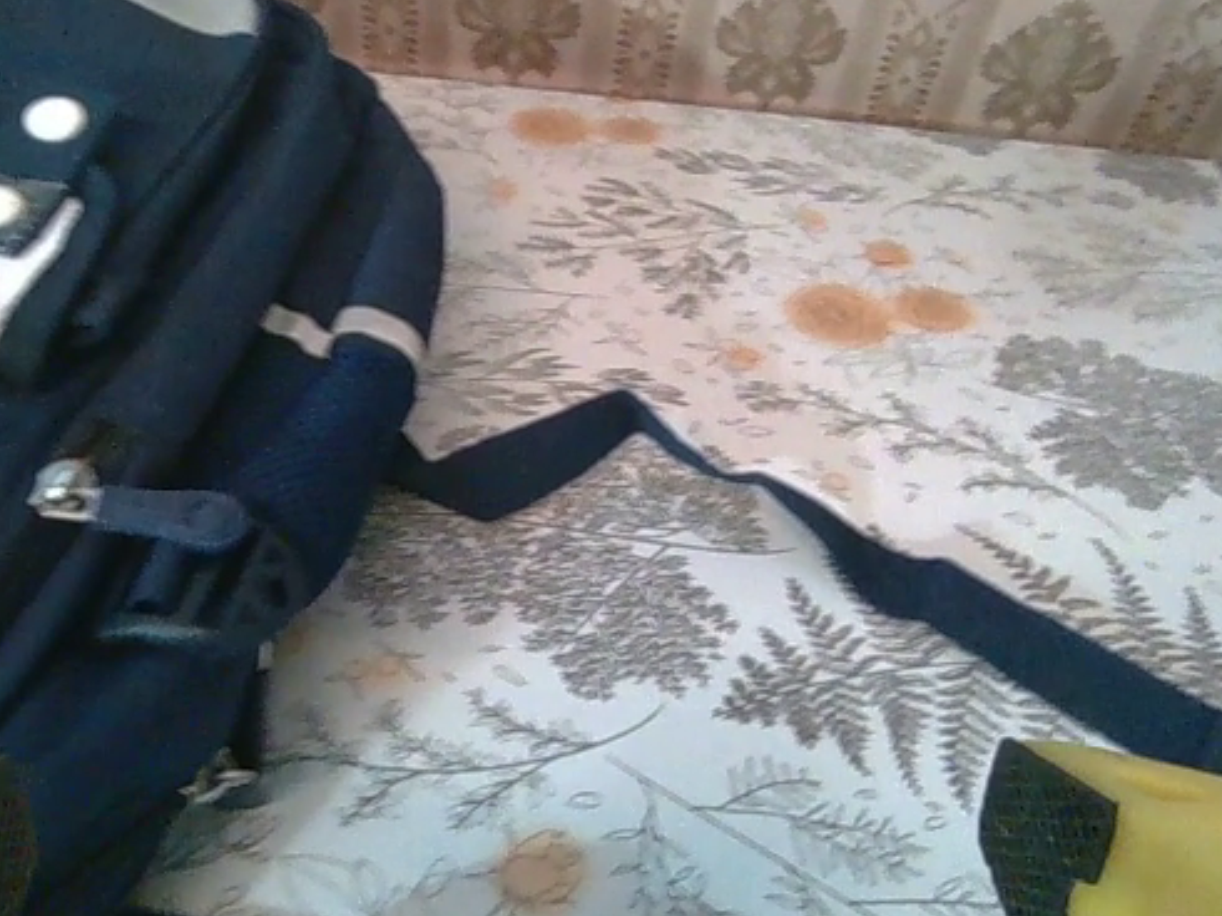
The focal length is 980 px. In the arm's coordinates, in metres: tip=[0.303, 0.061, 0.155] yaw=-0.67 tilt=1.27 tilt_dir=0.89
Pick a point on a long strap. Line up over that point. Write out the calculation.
Long strap: pixel (897, 581)
Spot straight below the gripper: below the image
Gap right in the image ≈ 0.122 m
Gap up in the image ≈ 0.134 m
Image right, in the arm's axes = (cos(yaw), sin(yaw)) = (cos(-0.67), sin(-0.67)) = (0.784, -0.621)
Image up, in the arm's axes = (-sin(yaw), cos(yaw)) = (0.621, 0.784)
Move = gap right × image right + gap up × image up = 0.122 × (0.784, -0.621) + 0.134 × (0.621, 0.784) = (0.179, 0.029) m
New position = tip + move = (0.303, 0.061) + (0.179, 0.029) = (0.482, 0.090) m
Length of the move = √(0.179² + 0.029²) = 0.181 m
Already lined up (within 0.02 m)? 0.181 ≥ 0.02, so no
